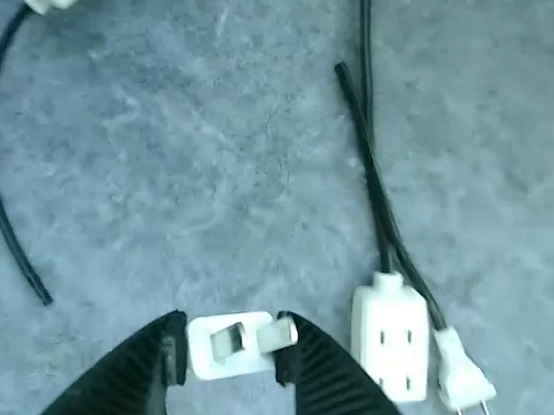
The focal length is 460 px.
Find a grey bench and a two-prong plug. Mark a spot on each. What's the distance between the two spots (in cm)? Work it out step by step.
Grey bench: pixel (206, 144), depth ≈ 19.3 cm
Two-prong plug: pixel (463, 375), depth ≈ 21.7 cm
Gap in the image plane ≈ 15.7 cm
Depth gap = 21.7 - 19.3 = 2.4 cm
Straight-line distance = sqrt(gap in the image plane^2 + depth gap^2) = sqrt(15.7^2 + 2.4^2) = 15.9 cm
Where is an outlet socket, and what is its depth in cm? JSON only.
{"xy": [389, 339], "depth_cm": 20.0}
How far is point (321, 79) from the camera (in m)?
0.190
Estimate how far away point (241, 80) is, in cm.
18.8
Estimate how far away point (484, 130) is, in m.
0.200
